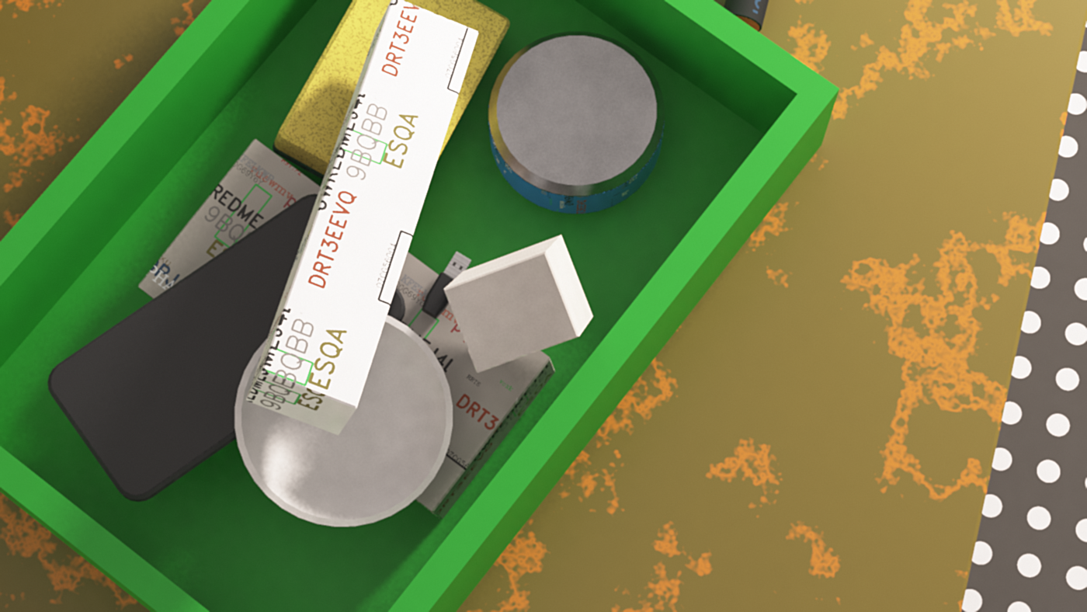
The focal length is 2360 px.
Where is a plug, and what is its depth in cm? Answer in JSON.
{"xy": [437, 292], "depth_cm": 108.2}
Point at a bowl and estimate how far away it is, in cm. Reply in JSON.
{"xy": [367, 449], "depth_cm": 107.7}
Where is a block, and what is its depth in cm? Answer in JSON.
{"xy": [519, 304], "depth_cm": 103.2}
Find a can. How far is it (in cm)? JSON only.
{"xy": [576, 122], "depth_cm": 113.0}
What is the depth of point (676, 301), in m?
1.078
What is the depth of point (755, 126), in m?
1.164
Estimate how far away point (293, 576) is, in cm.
110.4
